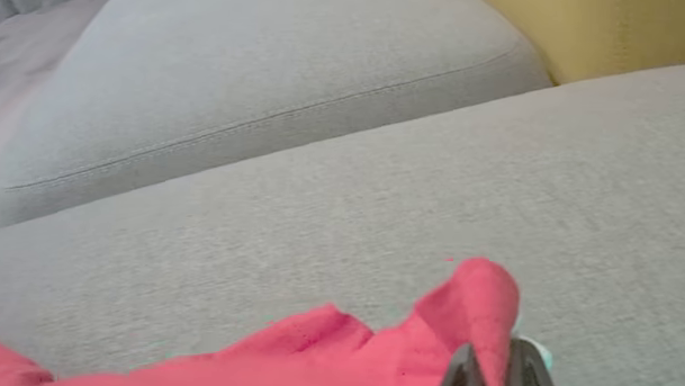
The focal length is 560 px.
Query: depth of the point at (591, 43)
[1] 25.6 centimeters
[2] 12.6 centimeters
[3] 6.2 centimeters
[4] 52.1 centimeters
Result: [4] 52.1 centimeters
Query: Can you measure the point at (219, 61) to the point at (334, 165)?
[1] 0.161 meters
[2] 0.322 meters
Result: [2] 0.322 meters
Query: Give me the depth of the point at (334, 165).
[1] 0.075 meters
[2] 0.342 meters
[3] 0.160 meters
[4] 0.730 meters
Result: [2] 0.342 meters
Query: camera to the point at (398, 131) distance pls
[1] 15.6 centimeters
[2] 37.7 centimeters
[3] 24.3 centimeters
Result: [2] 37.7 centimeters
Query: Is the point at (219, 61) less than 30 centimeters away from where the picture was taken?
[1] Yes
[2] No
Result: [2] No
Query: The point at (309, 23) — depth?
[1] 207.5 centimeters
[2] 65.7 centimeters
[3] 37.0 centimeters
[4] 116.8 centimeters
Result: [2] 65.7 centimeters
